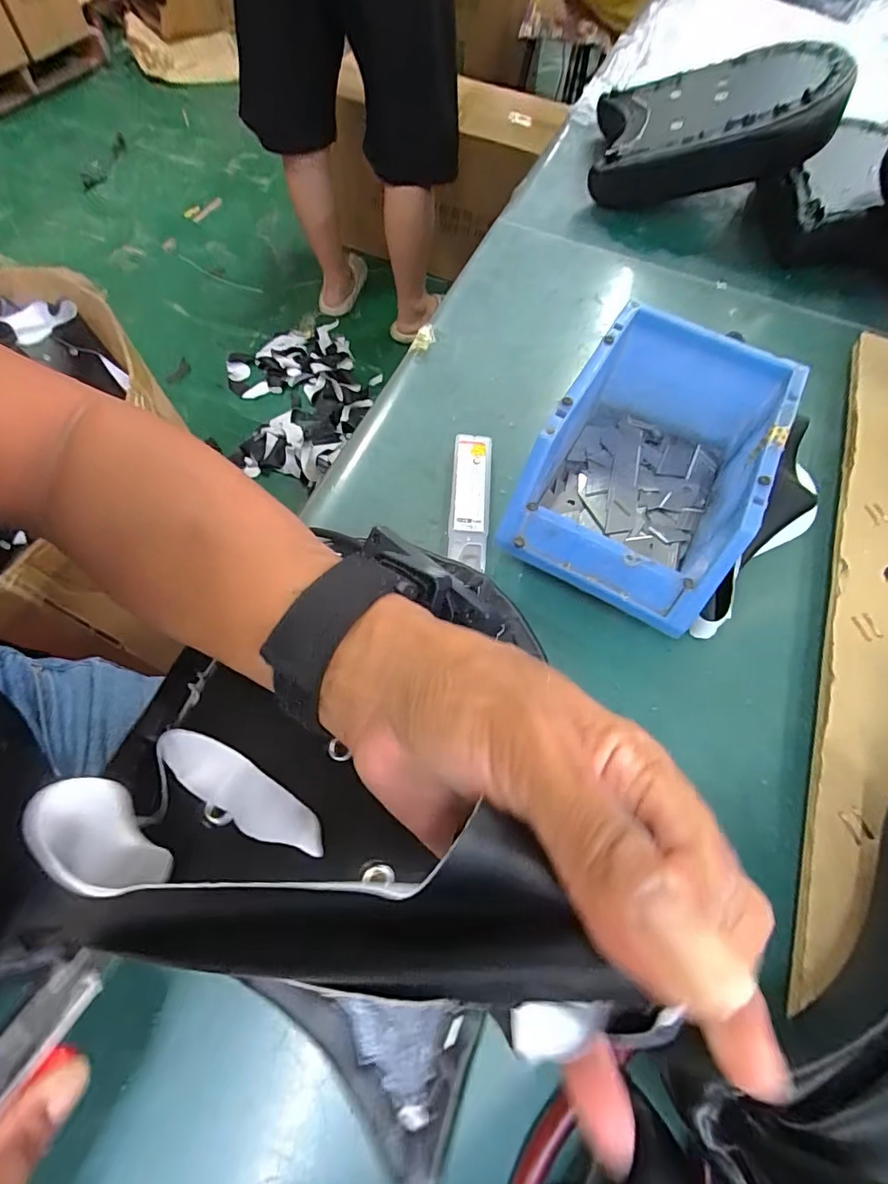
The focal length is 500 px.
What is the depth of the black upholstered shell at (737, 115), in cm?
49.8
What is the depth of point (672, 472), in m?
0.269
